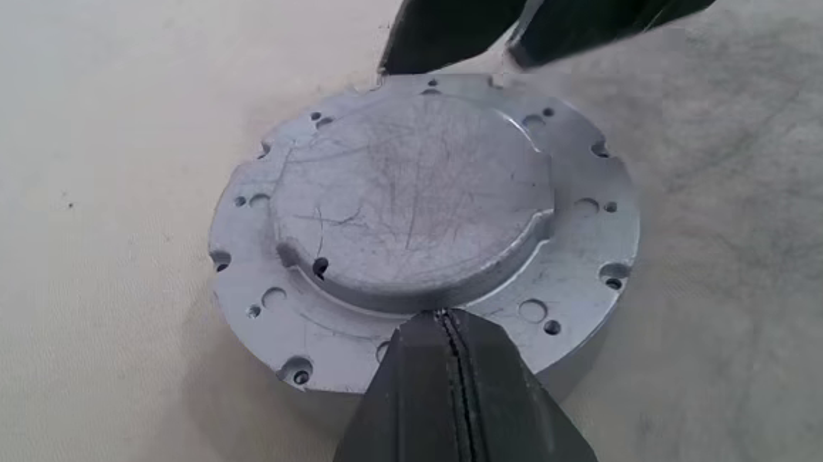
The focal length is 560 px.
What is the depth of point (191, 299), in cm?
16.3
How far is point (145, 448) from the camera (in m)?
0.137
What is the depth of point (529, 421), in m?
0.064
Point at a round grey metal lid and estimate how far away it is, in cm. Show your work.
Location: (422, 192)
Endpoints: (211, 246), (637, 216)
Size in the image = √((637 - 211)² + (246 - 216)²) = 427 px
Actual size ≈ 9.5 cm
Depth = focal length × actual size / size in the image = 560 × 9.5 / 427 = 12.5 cm
